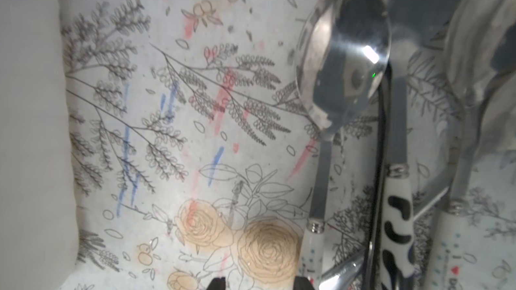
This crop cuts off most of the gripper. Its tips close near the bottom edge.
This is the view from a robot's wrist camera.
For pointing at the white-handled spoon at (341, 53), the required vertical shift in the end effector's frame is up.
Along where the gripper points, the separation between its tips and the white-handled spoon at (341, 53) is 2.6 cm.
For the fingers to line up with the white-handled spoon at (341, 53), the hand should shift 2.9 cm to the right.
